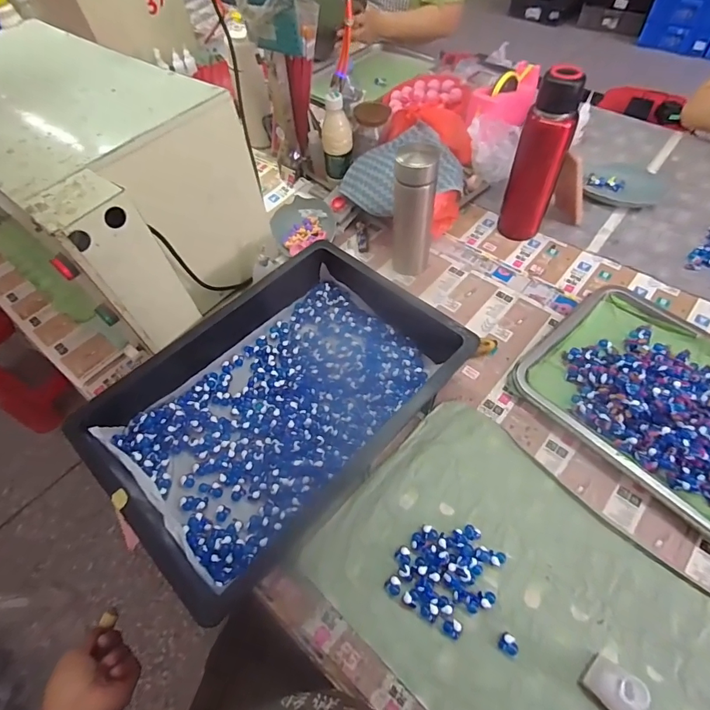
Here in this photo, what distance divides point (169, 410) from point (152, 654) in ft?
2.829

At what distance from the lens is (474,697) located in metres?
0.428

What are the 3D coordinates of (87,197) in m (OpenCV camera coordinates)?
(-0.277, -0.164, 0.440)

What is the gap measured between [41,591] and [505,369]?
1341 mm

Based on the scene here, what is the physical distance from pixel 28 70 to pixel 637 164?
42.51 inches

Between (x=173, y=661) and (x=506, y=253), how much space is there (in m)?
1.233

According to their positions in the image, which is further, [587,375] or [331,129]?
[331,129]

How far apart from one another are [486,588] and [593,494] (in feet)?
0.601

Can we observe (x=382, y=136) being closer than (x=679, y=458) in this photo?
No

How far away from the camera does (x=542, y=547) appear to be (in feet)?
1.639

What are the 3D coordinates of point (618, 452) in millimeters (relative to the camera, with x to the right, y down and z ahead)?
(332, 123, 536)

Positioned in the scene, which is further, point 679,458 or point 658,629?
point 679,458

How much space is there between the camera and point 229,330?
0.644 m

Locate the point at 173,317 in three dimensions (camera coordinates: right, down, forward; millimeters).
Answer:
(-245, -51, 573)

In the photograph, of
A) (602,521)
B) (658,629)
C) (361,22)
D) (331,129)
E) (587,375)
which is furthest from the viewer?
(361,22)

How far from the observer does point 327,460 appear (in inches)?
21.34

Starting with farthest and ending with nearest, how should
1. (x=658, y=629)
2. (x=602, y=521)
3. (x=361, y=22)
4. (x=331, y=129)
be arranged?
(x=361, y=22)
(x=331, y=129)
(x=602, y=521)
(x=658, y=629)

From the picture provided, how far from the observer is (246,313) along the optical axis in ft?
2.149

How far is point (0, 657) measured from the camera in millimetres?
1080

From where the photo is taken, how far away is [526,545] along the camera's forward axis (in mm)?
500

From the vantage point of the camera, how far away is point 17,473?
1.394 meters

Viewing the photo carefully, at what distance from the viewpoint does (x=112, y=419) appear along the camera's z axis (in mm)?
561

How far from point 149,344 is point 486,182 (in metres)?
0.687
